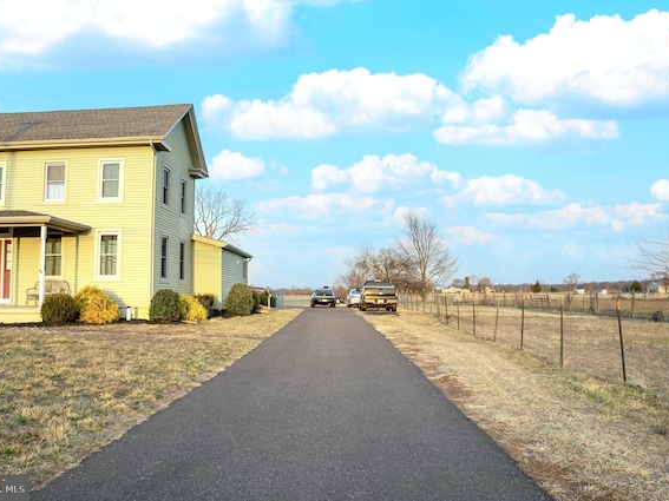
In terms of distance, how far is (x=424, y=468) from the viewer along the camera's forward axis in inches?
196

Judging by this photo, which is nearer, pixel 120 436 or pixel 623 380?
pixel 120 436

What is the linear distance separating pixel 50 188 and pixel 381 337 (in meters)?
13.6

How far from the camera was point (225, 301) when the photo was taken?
2624 centimetres

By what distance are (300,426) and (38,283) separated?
683 inches

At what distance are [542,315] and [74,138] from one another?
27.1m

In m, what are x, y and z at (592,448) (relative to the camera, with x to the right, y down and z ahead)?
(2.59, 1.99, 5.74)

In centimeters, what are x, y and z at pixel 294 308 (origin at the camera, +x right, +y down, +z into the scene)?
(-293, 421, 4133)

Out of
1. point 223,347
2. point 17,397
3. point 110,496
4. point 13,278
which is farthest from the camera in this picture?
point 13,278

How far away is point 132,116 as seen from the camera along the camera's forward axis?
75.2ft

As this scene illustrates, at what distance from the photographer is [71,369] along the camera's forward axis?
985cm

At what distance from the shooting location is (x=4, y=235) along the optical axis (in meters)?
20.8

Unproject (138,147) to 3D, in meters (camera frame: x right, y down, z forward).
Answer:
(-7.18, -3.76, 20.70)

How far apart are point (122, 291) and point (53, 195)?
455 cm

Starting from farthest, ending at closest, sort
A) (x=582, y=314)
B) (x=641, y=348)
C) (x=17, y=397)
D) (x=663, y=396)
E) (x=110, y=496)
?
(x=582, y=314)
(x=641, y=348)
(x=663, y=396)
(x=17, y=397)
(x=110, y=496)

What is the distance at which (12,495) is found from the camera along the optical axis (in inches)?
166

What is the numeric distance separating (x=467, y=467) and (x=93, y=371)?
7.04 metres

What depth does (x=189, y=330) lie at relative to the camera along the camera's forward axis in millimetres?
17759

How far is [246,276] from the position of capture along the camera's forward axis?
33.4 metres

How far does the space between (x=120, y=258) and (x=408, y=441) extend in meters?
17.0

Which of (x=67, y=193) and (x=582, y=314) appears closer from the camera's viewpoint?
(x=67, y=193)

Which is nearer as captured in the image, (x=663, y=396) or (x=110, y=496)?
(x=110, y=496)

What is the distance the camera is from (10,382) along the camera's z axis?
334 inches
